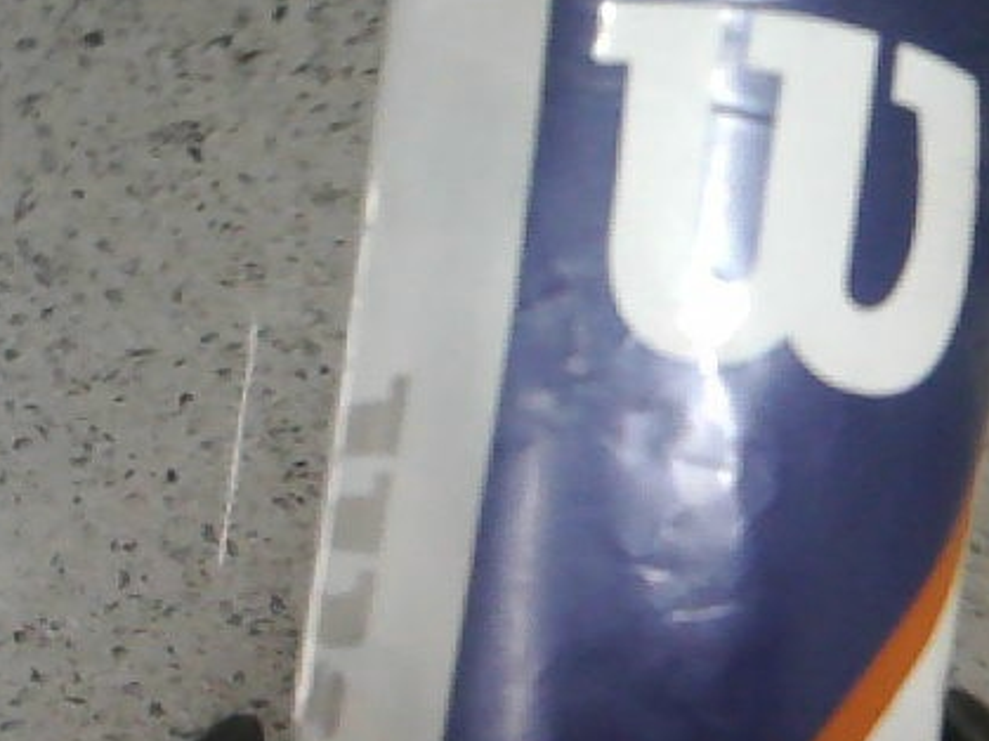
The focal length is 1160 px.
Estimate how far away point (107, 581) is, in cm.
19.5
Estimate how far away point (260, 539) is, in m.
0.205
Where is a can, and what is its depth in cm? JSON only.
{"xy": [702, 180], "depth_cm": 8.1}
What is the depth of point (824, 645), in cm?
8.4
